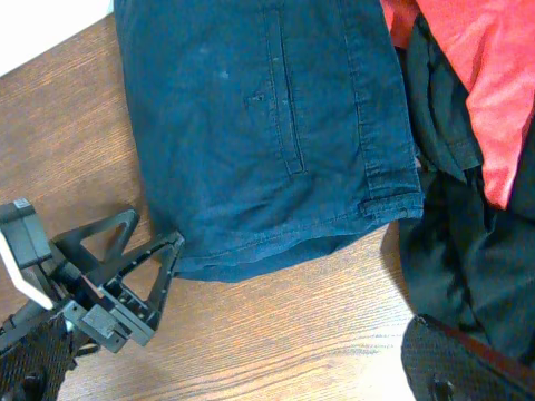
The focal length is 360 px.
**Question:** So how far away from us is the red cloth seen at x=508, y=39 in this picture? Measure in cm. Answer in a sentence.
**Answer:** I'd say 28.0 cm.

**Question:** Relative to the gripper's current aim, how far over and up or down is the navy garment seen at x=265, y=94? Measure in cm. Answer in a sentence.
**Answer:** I'd say 2.3 cm to the right and 2.5 cm up.

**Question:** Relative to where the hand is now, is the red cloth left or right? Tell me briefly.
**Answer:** Confirmed: right.

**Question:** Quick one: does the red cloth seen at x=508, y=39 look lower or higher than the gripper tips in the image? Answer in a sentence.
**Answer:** The red cloth seen at x=508, y=39 is higher in the image.

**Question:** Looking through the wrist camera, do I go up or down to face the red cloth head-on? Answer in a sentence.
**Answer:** Shift up.

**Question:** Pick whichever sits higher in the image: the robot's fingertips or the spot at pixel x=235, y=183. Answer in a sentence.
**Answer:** In the image, the spot at pixel x=235, y=183 appears higher than the robot's fingertips.

